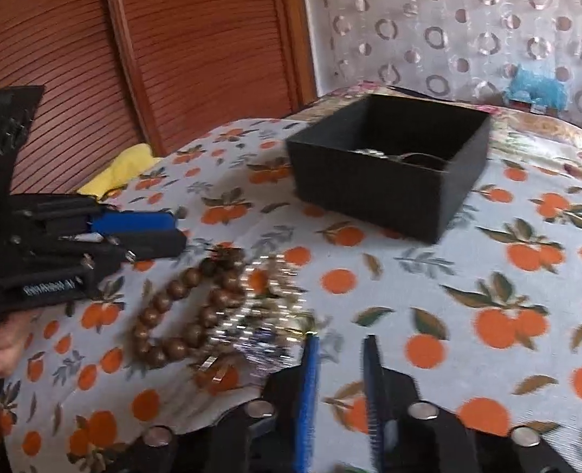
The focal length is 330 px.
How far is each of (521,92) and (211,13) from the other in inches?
64.15

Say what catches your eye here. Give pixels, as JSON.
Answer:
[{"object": "brown wooden bead bracelet", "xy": [180, 310]}, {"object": "wooden wardrobe", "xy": [71, 23]}]

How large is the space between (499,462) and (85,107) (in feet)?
3.344

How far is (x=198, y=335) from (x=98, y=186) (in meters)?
0.596

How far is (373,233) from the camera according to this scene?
0.757 ft

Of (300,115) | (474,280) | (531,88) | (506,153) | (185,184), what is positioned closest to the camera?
(474,280)

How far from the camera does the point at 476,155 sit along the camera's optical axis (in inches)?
8.50

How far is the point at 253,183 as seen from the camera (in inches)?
12.81

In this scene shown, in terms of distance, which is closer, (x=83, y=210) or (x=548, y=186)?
(x=83, y=210)

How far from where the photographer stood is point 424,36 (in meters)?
1.646

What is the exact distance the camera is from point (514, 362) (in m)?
0.131

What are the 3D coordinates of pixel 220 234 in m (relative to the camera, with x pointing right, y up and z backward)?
(-0.058, 0.002, -0.271)

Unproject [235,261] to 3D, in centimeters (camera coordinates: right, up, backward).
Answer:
(-3.7, -1.6, -21.8)

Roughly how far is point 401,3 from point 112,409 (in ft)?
7.277

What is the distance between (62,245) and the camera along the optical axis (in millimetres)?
145

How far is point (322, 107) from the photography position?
127.6 cm

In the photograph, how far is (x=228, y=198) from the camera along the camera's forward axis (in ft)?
1.033

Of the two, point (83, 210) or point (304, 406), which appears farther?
point (83, 210)
